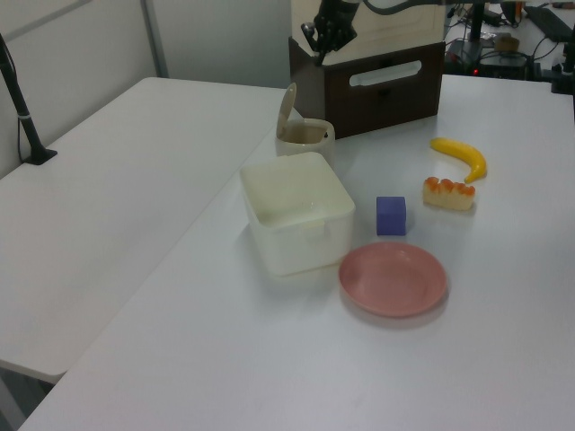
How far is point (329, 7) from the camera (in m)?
1.10
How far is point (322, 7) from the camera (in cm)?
111.5
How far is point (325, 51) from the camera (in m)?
1.20
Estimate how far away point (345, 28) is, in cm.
116.5
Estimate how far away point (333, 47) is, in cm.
120.6
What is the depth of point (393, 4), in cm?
93.9
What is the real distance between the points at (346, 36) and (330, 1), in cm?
11.8
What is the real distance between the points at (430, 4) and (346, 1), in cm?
20.1
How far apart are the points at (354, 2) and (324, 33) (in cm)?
10.3
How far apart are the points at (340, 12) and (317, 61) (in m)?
0.15
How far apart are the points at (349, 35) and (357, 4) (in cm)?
9.1
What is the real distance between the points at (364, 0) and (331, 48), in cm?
24.0
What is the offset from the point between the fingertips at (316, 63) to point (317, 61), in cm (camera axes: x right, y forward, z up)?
0.1, -1.7, -0.1
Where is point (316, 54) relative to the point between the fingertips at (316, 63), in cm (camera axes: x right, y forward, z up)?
-0.2, -3.2, 1.1
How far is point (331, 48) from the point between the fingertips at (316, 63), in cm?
5.6
